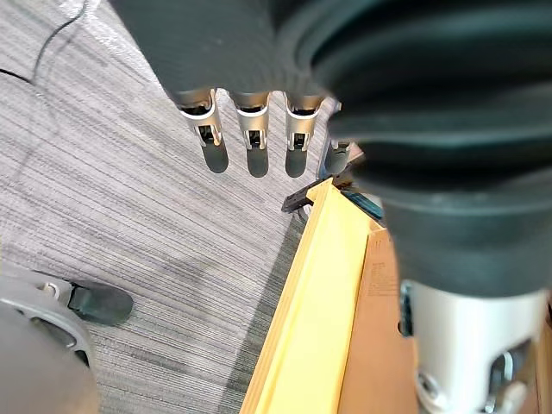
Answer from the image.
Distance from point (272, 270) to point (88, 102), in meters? 0.543 m
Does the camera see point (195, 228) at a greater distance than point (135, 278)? Yep
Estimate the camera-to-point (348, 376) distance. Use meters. 0.461 m
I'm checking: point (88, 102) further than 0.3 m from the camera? Yep
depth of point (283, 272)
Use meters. 0.686 m
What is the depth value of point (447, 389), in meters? 0.063 m
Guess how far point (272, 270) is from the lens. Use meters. 0.670 m
